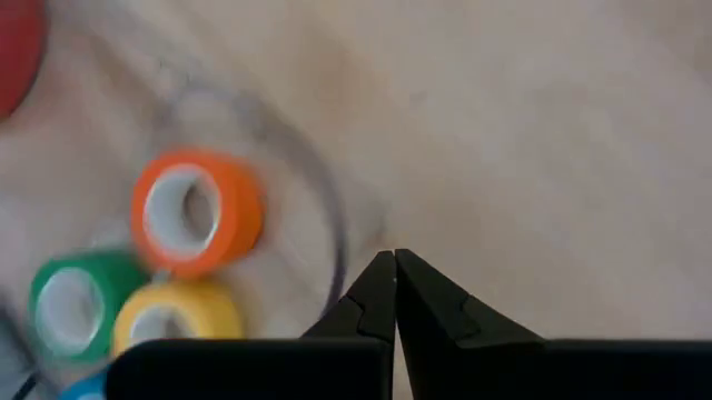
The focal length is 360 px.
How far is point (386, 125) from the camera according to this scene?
0.578 ft

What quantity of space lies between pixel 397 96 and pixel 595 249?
11.2 centimetres

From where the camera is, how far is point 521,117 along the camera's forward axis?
0.528 ft

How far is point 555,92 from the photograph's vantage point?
0.157 meters

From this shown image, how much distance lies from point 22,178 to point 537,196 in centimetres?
31.1

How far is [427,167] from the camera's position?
0.172 meters

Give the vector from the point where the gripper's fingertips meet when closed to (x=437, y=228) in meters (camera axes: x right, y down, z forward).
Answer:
(0.028, -0.006, 0.062)

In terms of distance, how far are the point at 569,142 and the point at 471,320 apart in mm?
127

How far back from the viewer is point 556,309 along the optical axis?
0.159 metres

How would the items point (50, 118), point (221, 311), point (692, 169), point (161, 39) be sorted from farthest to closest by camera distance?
point (50, 118) > point (161, 39) > point (221, 311) > point (692, 169)

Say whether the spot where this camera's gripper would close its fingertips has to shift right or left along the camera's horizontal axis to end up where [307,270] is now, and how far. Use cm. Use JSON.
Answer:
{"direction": "left", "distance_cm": 3.7}

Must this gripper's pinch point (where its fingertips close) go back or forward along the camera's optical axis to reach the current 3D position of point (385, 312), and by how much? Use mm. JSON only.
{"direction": "back", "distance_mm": 43}

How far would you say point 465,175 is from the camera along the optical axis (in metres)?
0.168

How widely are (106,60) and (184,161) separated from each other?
10.1 centimetres

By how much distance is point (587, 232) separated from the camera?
0.510 ft

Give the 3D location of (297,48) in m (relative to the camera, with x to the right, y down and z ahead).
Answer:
(-0.031, -0.080, 0.186)

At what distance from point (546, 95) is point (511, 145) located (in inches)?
1.03

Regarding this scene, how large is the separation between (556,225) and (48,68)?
0.308 meters

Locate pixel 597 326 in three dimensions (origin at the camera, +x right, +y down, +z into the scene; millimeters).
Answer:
(105, 54, 156)

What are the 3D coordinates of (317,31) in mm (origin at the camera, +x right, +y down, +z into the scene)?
(-20, -87, 183)

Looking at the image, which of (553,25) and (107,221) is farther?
(107,221)

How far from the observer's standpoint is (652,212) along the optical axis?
0.490 ft

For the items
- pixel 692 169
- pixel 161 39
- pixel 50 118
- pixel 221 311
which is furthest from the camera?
pixel 50 118

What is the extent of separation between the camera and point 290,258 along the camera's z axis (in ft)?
0.625

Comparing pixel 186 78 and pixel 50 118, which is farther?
pixel 50 118

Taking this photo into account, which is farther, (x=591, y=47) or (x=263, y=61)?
(x=263, y=61)

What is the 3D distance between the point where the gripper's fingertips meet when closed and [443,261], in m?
0.070
